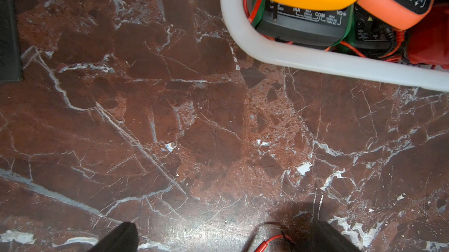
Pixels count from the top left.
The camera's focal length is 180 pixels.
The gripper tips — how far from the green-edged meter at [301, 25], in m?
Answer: 0.144 m
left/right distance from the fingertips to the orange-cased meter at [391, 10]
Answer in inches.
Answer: right by 5.9 in
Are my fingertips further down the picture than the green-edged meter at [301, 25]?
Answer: yes
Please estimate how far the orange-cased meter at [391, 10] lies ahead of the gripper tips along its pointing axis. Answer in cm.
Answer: 12.6 cm
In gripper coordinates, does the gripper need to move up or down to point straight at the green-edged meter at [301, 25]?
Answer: up
